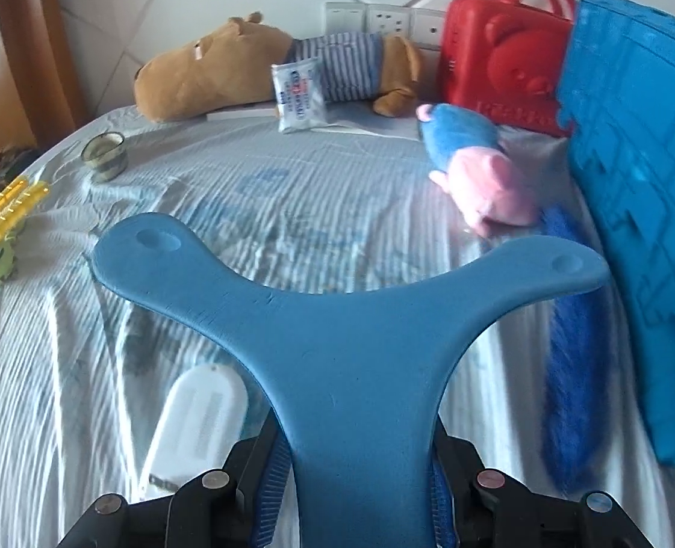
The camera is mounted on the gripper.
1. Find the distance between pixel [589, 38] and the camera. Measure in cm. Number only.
33.0
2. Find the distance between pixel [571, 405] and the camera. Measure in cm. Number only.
23.1
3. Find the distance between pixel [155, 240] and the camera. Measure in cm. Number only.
16.6
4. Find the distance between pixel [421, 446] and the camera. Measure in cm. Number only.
10.0
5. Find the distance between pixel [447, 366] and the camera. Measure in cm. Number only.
11.9
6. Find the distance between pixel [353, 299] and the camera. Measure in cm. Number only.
13.6
